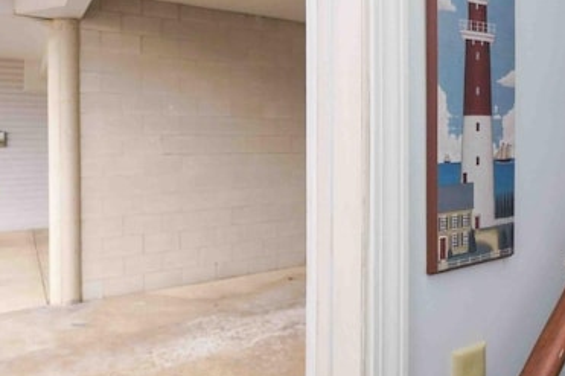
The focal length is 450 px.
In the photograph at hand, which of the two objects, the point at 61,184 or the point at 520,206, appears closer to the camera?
the point at 520,206

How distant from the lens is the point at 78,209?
3748mm

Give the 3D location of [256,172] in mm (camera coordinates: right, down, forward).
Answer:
(-293, -164, 4818)

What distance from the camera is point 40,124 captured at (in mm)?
6635

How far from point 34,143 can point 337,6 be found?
7083mm

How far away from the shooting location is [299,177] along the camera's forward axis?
514 cm

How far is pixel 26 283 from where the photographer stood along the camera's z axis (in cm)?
420

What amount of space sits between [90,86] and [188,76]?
0.93m

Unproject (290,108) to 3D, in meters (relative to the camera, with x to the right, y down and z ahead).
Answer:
(0.06, -0.88, 5.03)

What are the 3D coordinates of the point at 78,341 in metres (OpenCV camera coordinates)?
(-1.43, 1.08, 3.03)

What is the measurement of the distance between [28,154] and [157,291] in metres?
3.93

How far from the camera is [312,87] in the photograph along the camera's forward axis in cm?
78

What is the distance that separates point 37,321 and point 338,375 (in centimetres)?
334

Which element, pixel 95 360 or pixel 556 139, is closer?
pixel 556 139

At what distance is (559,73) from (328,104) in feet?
1.82

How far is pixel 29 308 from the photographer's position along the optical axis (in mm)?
3596

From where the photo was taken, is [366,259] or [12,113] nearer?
[366,259]

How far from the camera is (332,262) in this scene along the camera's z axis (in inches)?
29.7

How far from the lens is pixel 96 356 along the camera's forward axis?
282cm

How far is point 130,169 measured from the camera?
4.02 metres

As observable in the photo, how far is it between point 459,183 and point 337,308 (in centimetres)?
30

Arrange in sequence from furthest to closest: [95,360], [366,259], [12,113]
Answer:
[12,113], [95,360], [366,259]

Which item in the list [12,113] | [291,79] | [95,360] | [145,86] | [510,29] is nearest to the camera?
[510,29]
